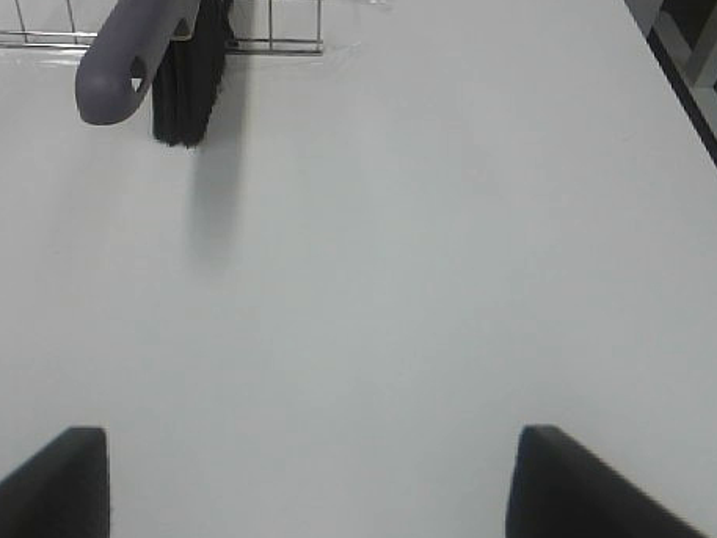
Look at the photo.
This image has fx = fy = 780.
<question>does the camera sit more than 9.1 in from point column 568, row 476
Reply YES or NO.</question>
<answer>NO</answer>
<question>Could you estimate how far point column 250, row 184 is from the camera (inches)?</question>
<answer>Around 19.8 in.</answer>
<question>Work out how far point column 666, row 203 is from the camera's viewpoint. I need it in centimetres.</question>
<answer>Depth: 52.0 cm.</answer>
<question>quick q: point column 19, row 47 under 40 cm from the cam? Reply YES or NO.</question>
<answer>NO</answer>
